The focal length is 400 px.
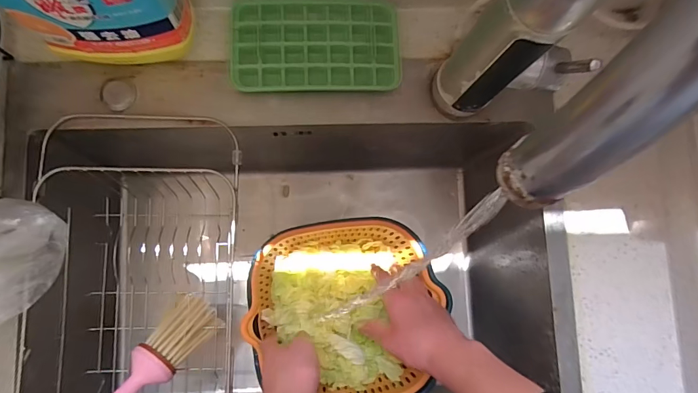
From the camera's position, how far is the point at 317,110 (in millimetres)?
454

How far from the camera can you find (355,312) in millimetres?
530

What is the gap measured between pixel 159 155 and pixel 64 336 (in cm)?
30.2

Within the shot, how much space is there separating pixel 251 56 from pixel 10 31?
0.799 feet

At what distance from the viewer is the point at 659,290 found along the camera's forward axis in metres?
0.454

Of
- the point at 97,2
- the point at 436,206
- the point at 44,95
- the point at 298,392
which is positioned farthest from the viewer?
the point at 436,206

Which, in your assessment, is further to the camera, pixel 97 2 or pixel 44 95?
pixel 44 95

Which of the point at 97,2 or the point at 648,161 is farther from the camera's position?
the point at 648,161

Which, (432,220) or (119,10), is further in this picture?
(432,220)

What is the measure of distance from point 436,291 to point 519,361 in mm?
127

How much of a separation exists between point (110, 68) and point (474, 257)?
1.756 feet

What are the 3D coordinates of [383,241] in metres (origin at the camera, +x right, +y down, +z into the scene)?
(0.048, 0.066, 0.576)

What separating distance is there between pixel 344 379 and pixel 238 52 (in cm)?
42.9

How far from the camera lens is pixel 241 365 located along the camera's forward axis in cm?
58.6

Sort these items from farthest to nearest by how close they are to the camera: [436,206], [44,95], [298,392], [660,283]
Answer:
1. [436,206]
2. [660,283]
3. [44,95]
4. [298,392]

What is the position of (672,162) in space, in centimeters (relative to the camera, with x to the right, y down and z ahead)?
(34.6, -3.6, 44.3)

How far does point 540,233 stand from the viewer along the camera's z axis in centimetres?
45.6

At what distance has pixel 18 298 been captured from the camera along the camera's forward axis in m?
0.371

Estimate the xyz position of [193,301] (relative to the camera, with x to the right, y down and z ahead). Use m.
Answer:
(-0.184, 0.124, 0.460)

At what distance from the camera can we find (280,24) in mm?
431

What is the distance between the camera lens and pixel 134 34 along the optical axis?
356 millimetres

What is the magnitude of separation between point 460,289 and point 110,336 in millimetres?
483

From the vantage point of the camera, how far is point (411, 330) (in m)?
0.435
